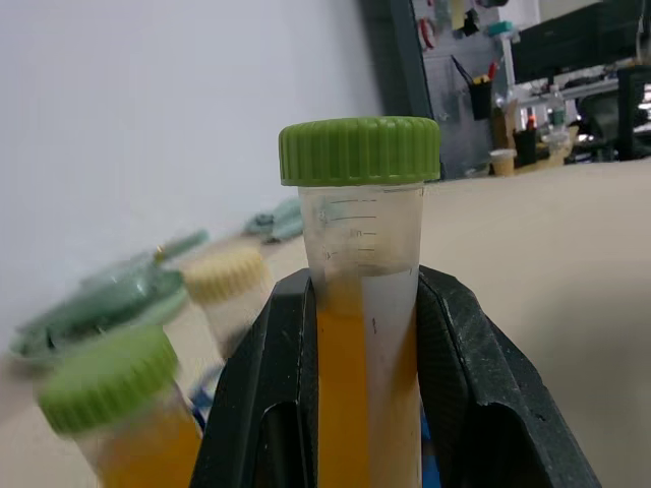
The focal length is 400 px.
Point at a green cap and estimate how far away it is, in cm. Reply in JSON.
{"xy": [359, 150], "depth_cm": 6.9}
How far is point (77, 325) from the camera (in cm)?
42.6
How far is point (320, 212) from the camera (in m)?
0.08
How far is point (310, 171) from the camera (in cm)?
7.3
